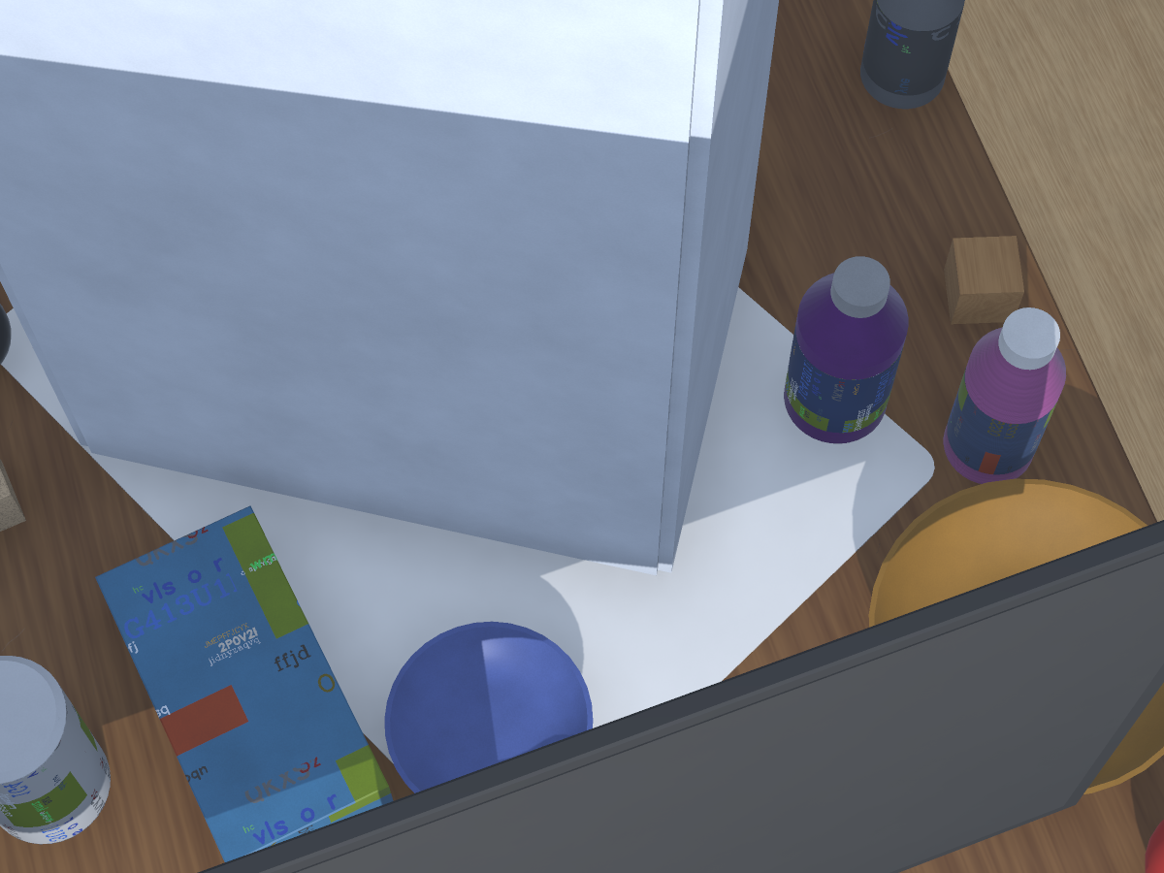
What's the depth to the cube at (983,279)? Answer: Approximately 4.3 ft.
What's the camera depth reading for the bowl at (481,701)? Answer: Approximately 4.0 ft.
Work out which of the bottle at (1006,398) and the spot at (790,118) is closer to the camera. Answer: The bottle at (1006,398).
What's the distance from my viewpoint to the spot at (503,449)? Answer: Approximately 3.8 ft.
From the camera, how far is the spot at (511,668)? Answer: Approximately 4.1 ft.
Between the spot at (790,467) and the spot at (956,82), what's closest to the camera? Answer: The spot at (790,467).
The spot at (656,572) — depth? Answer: Approximately 4.1 ft.
